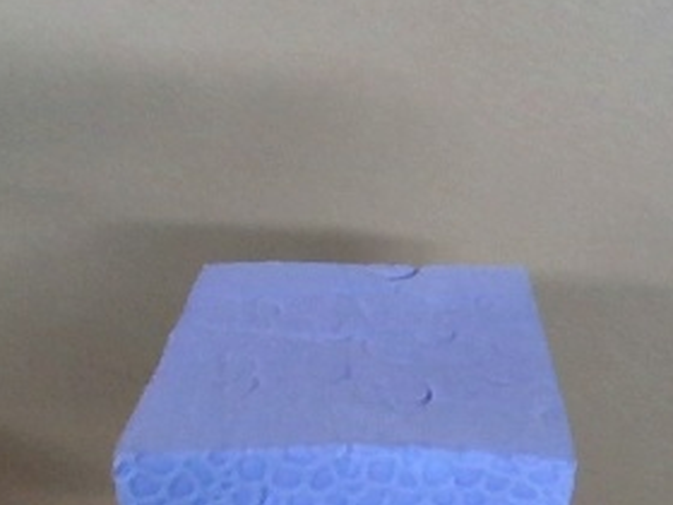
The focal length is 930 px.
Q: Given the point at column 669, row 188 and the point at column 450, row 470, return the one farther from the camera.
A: the point at column 669, row 188
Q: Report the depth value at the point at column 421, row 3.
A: 0.210 m
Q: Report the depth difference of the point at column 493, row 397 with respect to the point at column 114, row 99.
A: -0.101 m
